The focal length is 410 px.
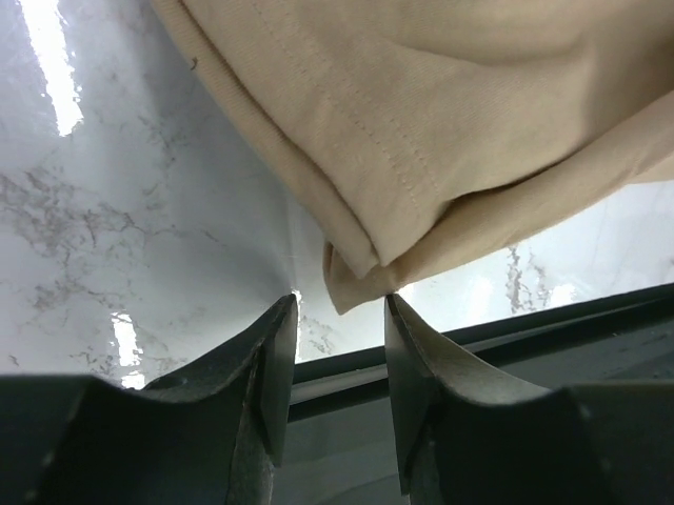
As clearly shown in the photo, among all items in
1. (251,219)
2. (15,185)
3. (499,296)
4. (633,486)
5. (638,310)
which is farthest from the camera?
(638,310)

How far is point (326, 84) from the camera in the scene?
0.105 m

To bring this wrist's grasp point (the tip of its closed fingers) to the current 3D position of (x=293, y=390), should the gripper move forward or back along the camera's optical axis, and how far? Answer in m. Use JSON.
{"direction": "forward", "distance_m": 0.033}

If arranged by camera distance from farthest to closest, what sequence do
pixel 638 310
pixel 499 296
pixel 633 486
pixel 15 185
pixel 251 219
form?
pixel 638 310 → pixel 499 296 → pixel 251 219 → pixel 15 185 → pixel 633 486

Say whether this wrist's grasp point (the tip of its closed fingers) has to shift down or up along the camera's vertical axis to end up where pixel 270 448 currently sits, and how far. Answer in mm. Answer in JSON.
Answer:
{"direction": "down", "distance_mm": 28}

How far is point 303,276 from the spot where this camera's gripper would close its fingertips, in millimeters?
16

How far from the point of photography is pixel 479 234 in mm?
132

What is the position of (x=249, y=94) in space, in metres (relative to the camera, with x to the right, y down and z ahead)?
(-0.024, -0.041, 0.104)

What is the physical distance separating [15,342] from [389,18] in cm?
14.4

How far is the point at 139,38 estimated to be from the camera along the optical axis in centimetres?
9.6

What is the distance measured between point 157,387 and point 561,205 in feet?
0.435

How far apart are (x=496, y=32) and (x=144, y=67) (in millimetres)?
99

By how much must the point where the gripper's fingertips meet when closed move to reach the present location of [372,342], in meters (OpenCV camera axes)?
(0.015, 0.021, 0.034)

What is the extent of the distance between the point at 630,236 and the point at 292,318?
19.1 cm

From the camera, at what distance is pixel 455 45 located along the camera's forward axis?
0.392 ft

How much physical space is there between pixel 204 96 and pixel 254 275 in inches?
2.35

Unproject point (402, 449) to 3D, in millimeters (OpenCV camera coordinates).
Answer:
(15, 50, 105)

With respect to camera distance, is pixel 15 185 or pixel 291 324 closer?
pixel 15 185

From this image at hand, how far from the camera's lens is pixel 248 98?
10.4 centimetres

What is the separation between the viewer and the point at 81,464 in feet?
0.112

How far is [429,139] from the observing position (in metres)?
0.113

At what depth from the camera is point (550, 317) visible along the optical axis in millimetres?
232

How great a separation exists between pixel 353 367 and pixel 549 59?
14.2 cm

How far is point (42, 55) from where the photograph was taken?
3.60 inches

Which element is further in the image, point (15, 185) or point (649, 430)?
point (15, 185)

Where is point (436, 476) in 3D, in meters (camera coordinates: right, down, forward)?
(0.016, 0.037, 0.069)

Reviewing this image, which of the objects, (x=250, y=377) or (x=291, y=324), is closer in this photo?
(x=250, y=377)
